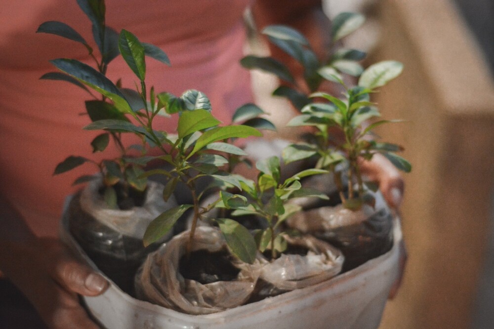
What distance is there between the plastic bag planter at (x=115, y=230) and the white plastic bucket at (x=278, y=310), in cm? 18.2 cm.
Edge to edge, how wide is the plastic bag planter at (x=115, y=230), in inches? 4.0 in.
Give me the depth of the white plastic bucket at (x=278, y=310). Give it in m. 0.733 m.
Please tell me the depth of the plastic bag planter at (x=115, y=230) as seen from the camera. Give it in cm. 77.8 cm.
